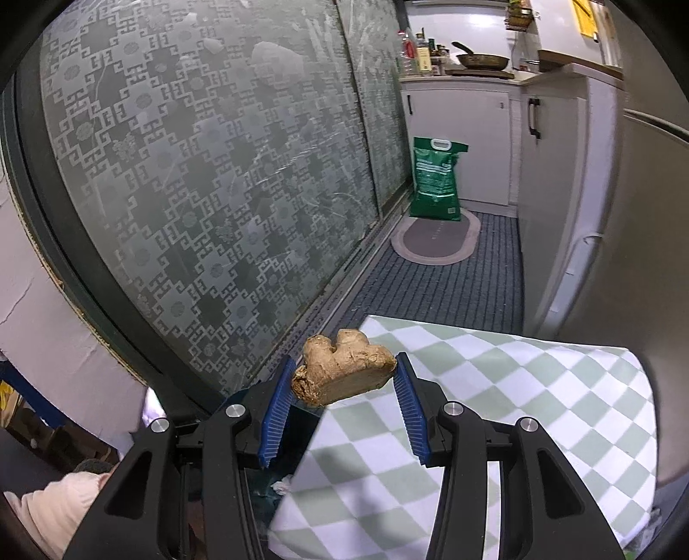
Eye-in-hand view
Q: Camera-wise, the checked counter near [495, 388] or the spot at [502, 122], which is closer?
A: The checked counter near [495, 388] is closest.
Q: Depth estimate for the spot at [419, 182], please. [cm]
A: Approximately 120.6 cm.
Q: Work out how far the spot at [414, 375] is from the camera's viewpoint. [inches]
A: Somewhere near 3.9 in.
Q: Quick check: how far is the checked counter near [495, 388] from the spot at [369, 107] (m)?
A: It comes to 1.088 m.
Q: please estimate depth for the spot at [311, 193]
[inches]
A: Approximately 26.4 in.
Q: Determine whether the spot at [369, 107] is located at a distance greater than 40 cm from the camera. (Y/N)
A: Y.
